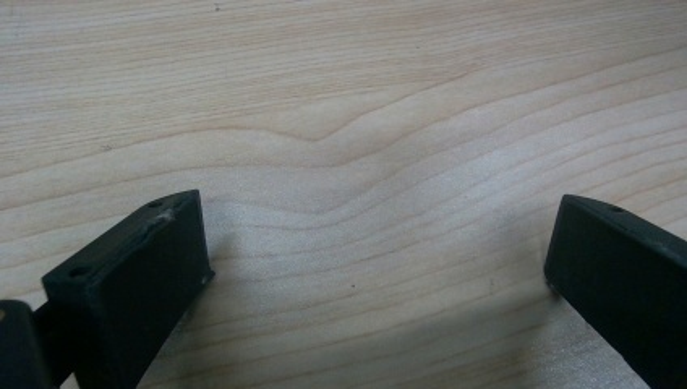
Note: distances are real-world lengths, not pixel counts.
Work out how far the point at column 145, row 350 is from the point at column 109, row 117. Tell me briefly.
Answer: ~8.8cm
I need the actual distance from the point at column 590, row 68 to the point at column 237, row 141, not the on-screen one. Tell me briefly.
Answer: Around 12.9cm, point to point.
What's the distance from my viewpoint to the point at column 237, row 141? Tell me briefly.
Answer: Roughly 11.5cm from the viewpoint.
